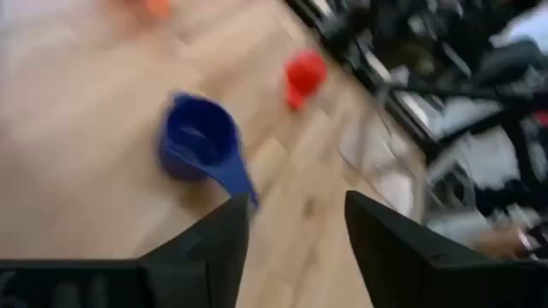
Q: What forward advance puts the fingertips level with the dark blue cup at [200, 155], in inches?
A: ~7.8in
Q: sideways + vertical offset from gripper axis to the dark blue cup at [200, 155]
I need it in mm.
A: left by 96mm, down by 50mm
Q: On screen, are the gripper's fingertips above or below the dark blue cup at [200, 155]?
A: below
